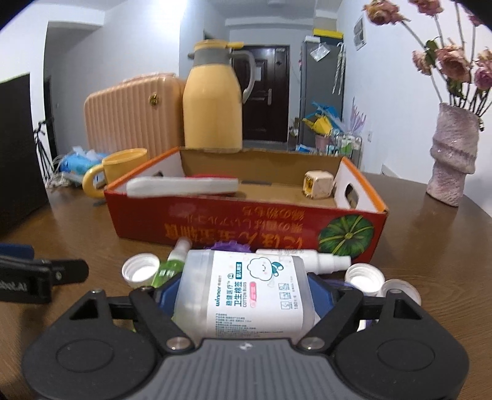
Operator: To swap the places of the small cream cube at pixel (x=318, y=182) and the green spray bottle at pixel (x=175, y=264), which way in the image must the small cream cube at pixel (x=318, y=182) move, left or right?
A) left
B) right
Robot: A
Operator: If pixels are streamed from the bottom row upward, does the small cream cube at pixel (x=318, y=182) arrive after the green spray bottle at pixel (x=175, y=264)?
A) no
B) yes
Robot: B
